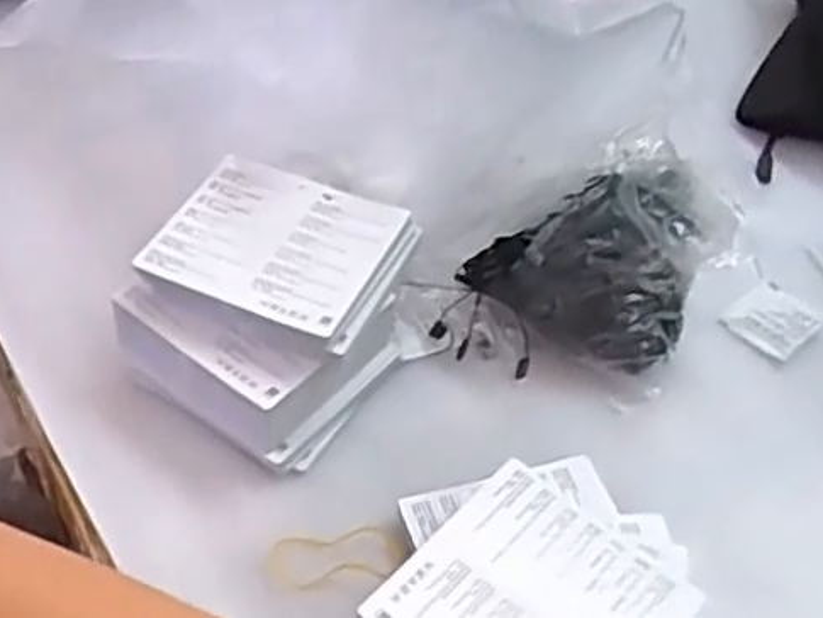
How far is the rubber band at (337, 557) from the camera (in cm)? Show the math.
Edge pixels: (267, 567), (406, 548)
Actual span ≈ 5.8 cm
Span in the image = √((406 − 267)² + (567 − 548)²) = 140 px
Focal length ≈ 1020 px
Depth = focal length × actual span ÷ span in the image = 1020 × 5.8 ÷ 140 = 42.3 cm
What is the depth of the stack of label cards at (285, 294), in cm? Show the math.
Edge pixels: (404, 208), (241, 448)
Actual span ≈ 13.6 cm
Span in the image = √((404 − 241)² + (448 − 208)²) = 290 px
Depth = focal length × actual span ÷ span in the image = 1020 × 13.6 ÷ 290 = 47.8 cm
